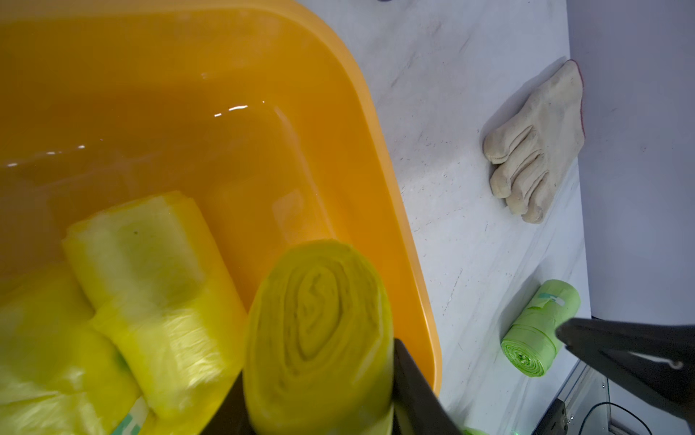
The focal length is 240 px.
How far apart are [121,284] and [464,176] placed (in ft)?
0.935

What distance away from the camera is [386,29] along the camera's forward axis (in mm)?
204

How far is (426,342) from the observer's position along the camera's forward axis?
0.156 meters

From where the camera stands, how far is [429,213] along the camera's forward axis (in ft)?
0.788

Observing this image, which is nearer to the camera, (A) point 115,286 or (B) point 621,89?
(A) point 115,286

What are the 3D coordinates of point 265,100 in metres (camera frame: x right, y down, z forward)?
(-0.049, -0.066, 0.152)

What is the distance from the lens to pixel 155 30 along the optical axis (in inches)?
3.42

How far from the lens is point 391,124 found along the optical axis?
0.211 m

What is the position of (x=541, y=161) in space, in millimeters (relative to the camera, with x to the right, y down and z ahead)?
(250, -62, 307)

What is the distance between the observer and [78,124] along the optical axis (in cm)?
11.3

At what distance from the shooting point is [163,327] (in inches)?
4.04

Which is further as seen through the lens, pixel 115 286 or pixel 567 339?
pixel 567 339

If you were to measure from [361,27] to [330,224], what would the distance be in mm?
148

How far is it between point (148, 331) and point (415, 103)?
236mm

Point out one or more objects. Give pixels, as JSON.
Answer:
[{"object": "roll", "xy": [319, 330]}]

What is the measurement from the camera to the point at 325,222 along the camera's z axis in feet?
0.607

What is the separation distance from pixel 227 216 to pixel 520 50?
384 millimetres

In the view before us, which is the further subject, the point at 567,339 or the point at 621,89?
the point at 621,89
